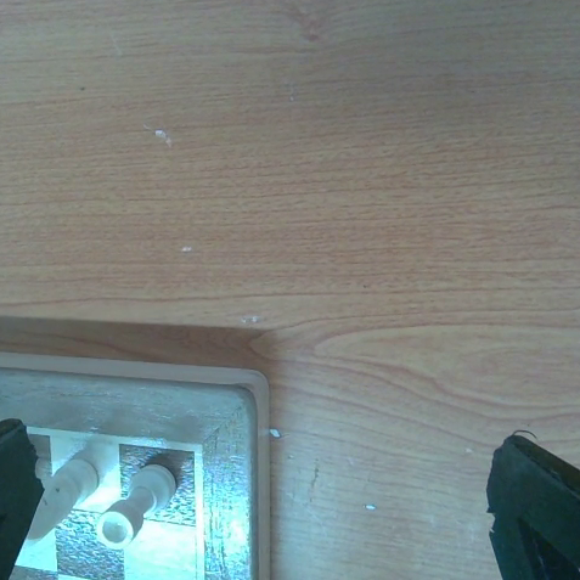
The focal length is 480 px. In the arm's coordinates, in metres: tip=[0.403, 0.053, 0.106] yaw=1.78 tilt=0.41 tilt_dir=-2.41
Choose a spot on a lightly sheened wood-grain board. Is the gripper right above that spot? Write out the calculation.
Lightly sheened wood-grain board: pixel (383, 206)
Going straight down, the gripper lands at: (318, 350)
Error right in the picture ≈ 0.023 m
Error up in the picture ≈ 0.055 m
Picture right, in the arm's axes = (cos(yaw), sin(yaw)) = (cos(1.78), sin(1.78)) = (-0.208, 0.978)
Picture up, in the arm's axes = (-sin(yaw), cos(yaw)) = (-0.978, -0.208)
Move = error right * picture right + error up * picture up = 0.023 * (-0.208, 0.978) + 0.055 * (-0.978, -0.208) = (-0.059, 0.011) m
New position = tip + move = (0.403, 0.053) + (-0.059, 0.011) = (0.344, 0.064) m
Length of the move = sqrt((-0.059)^2 + 0.011^2) = 0.060 m
Lined up (within 0.02 m)? 0.060 >= 0.02, so no
